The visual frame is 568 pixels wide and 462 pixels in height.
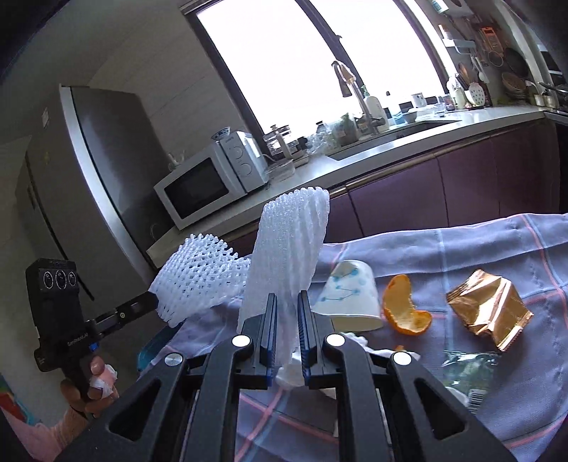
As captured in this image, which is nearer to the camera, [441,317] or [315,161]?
[441,317]

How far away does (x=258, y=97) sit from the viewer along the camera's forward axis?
3.558 ft

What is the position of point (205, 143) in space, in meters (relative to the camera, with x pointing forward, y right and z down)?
(1.084, -0.453, -0.586)

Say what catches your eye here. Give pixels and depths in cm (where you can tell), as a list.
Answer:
- paper cup (350, 295): 23.6 cm
- gold wrapper (488, 309)
- orange peel (405, 306): 21.3 cm

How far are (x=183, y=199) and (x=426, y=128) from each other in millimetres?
1273

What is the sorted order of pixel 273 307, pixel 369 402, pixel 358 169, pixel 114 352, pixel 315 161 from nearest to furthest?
1. pixel 369 402
2. pixel 273 307
3. pixel 358 169
4. pixel 315 161
5. pixel 114 352

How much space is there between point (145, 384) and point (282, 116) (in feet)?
4.442

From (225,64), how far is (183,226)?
1027 mm

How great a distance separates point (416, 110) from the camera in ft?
2.942

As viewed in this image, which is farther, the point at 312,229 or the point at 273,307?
the point at 312,229

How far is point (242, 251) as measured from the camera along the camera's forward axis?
2.369 feet

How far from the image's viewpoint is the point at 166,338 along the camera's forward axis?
54.2 cm

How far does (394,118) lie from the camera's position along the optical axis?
934 millimetres

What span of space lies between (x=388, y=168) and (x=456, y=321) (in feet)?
1.762

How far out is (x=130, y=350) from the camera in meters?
0.958

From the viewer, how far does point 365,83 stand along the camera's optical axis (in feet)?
3.288

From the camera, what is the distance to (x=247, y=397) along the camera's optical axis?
21.4cm

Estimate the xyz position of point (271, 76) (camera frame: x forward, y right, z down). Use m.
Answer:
(1.016, -0.082, -1.019)
